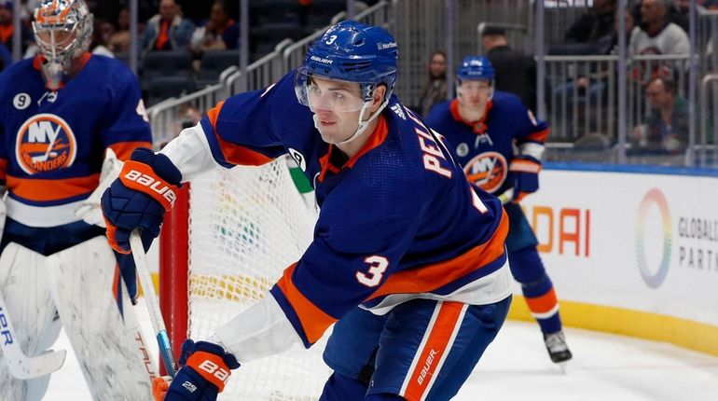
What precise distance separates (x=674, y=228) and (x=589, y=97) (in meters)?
1.74

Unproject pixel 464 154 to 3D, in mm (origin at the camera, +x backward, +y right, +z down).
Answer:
(-9044, 423, -184)

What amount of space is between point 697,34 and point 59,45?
17.1ft

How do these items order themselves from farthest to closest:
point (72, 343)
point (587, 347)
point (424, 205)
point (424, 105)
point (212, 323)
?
point (424, 105) > point (587, 347) > point (212, 323) > point (72, 343) > point (424, 205)

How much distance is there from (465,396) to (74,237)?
8.45 feet

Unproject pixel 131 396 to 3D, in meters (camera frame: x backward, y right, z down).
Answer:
(-5.89, -0.59, 0.51)

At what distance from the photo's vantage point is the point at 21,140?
5934 mm

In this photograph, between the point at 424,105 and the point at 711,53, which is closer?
the point at 711,53

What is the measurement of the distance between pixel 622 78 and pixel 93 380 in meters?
5.73

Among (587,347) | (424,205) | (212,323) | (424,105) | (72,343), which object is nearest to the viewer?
(424,205)

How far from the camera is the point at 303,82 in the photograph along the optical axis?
4.06 meters

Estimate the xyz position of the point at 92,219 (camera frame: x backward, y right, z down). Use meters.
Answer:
(-5.71, -0.67, 0.05)

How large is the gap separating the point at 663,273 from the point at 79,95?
4590 millimetres

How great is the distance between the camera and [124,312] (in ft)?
19.7

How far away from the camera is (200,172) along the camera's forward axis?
16.0ft

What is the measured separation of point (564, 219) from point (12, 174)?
5.19 meters

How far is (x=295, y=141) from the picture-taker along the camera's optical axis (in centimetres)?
441

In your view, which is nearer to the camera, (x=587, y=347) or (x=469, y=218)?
(x=469, y=218)

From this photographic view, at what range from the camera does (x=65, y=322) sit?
5.82m

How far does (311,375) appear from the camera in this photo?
7.10 m

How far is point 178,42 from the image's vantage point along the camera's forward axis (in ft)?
46.5

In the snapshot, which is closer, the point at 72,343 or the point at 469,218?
the point at 469,218

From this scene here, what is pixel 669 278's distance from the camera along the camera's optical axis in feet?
32.5
